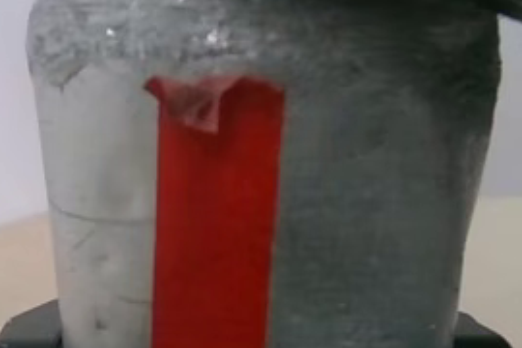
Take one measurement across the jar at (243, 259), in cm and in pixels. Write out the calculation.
Real span ~ 3.6 cm
Edge pixels: (56, 273), (463, 244)
Span in pixels = sqrt((463 - 56)**2 + (273 - 244)**2) = 408 px
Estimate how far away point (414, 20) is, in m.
0.058
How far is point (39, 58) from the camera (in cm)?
6.5
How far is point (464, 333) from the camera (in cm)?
8.0
